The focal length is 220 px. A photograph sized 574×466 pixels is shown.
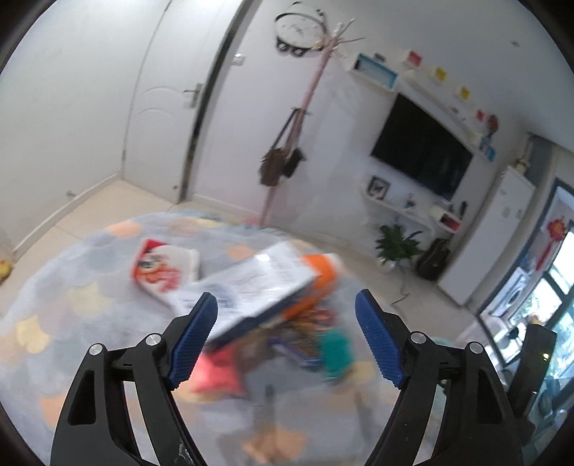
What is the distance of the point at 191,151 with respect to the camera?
1.592 meters

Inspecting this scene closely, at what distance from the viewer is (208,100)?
140.9 centimetres

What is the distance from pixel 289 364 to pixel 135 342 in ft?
0.563

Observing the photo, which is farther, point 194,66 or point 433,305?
point 433,305

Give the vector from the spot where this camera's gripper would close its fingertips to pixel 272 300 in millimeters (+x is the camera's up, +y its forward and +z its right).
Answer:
(-21, 62, -13)

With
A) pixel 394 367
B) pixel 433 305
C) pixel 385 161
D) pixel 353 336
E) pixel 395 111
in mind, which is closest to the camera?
pixel 394 367

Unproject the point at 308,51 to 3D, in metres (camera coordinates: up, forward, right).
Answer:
(1.400, 1.214, 0.158)

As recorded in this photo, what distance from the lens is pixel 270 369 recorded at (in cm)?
21.1

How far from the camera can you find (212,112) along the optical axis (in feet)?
4.831

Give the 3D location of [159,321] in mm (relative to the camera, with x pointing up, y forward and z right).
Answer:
(-91, 201, -140)

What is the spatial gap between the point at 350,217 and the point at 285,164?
2.806ft

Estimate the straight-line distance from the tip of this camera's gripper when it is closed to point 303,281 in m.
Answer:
0.079

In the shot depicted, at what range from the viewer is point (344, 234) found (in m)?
2.053

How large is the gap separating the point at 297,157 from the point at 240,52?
98.6 cm

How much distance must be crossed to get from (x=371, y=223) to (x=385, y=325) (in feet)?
6.765

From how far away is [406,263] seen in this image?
88.65 inches

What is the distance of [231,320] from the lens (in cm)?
17.1

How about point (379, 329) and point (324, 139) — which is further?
point (324, 139)

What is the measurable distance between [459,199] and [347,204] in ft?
4.455

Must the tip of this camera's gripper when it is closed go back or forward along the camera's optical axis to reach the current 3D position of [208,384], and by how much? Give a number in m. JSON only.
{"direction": "forward", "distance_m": 0.023}

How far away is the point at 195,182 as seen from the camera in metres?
1.784

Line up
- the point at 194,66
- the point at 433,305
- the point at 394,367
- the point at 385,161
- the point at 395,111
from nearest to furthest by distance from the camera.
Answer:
the point at 394,367 → the point at 194,66 → the point at 395,111 → the point at 385,161 → the point at 433,305

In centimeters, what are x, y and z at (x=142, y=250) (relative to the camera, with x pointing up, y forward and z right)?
(-1.3, 20.4, -15.9)

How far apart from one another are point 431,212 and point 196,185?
2284mm

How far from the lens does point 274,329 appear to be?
235 mm

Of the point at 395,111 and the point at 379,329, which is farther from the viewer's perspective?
the point at 395,111

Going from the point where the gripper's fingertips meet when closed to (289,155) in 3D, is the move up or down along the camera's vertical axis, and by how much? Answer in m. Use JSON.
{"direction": "up", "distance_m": 0.588}
